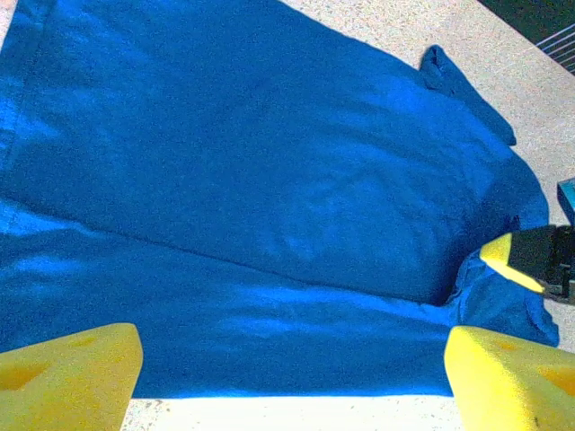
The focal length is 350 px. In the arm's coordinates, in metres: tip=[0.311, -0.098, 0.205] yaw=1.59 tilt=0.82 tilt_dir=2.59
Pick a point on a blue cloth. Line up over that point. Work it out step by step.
Blue cloth: pixel (234, 180)
Where the gripper would land: (164, 303)
Offset right in the picture ≈ 0.052 m
Offset up in the picture ≈ 0.101 m
Picture right, in the arm's axes = (cos(yaw), sin(yaw)) = (cos(1.59), sin(1.59)) = (-0.019, 1.000)
Picture up, in the arm's axes = (-sin(yaw), cos(yaw)) = (-1.000, -0.019)
Move = offset right × picture right + offset up × picture up = 0.052 × (-0.019, 1.000) + 0.101 × (-1.000, -0.019) = (-0.102, 0.050) m
New position = tip + move = (0.311, -0.098) + (-0.102, 0.050) = (0.209, -0.048) m
Distance to move = √((-0.102)² + 0.050²) = 0.114 m
Lined up to begin with (within 0.02 m)? 0.114 ≥ 0.02, so no
